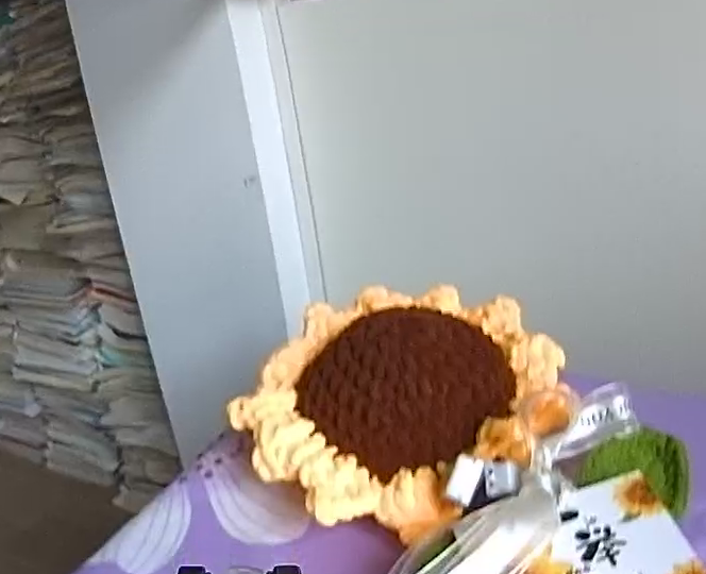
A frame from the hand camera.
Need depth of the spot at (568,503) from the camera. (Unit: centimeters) 30.3
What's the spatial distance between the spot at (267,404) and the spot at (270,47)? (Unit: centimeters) 45.7
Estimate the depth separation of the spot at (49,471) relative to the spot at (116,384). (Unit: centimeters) 22.0
